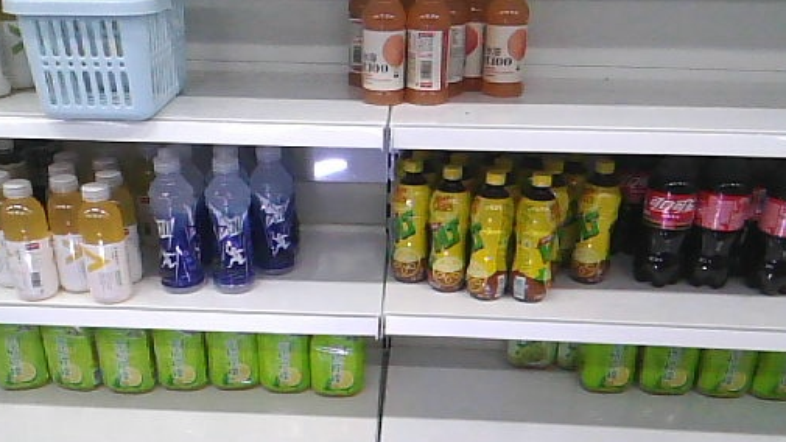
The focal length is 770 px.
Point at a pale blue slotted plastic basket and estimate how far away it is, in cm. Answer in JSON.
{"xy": [98, 59], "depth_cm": 99.5}
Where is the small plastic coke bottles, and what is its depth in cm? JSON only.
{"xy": [729, 224], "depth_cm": 122.7}
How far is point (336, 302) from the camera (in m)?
1.24
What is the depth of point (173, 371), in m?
1.43
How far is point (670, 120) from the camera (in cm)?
107.8
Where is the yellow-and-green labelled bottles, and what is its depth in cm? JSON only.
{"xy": [486, 231], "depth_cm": 118.8}
